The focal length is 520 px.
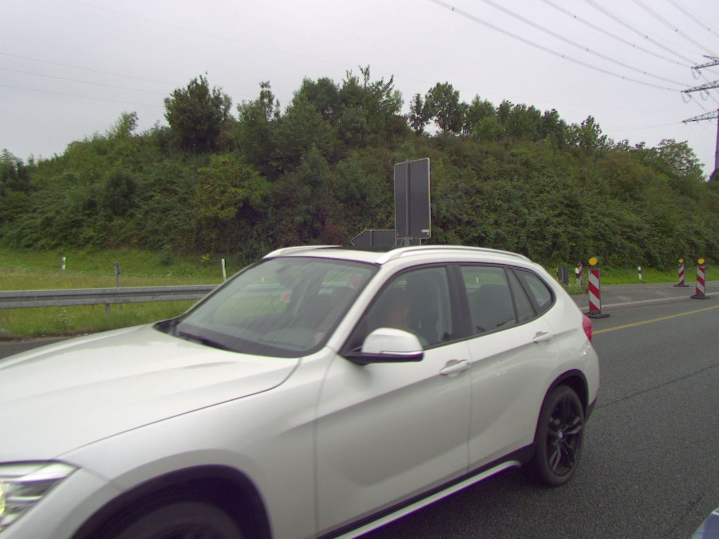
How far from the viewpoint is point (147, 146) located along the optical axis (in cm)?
4518

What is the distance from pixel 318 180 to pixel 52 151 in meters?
33.2

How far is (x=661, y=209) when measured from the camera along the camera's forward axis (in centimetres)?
4879

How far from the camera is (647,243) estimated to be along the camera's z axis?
44.9m

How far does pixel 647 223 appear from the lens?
4657 cm

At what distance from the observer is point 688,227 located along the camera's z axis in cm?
5078

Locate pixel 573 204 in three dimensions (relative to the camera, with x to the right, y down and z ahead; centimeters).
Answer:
(1640, -489, 4233)

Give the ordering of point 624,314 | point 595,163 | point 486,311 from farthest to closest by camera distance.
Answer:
point 595,163 → point 624,314 → point 486,311

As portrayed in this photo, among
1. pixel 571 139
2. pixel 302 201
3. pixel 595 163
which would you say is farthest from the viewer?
pixel 571 139

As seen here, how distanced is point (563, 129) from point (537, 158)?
17.0m

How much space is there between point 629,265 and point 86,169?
43.6 m

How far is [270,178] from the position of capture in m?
37.0

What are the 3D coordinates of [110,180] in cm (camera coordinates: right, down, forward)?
(-1722, -585, 3451)

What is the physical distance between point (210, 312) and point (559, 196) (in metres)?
41.8

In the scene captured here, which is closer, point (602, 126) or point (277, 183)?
point (277, 183)

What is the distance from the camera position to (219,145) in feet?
144

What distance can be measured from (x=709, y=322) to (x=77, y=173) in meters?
43.7

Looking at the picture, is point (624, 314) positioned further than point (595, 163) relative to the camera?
No

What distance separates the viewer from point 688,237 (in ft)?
168

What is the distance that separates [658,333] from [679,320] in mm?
3077

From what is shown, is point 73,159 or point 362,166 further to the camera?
point 73,159

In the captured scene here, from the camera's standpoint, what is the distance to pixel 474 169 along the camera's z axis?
38.9 meters

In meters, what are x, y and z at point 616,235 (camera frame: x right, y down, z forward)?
(19.40, -2.48, 41.98)
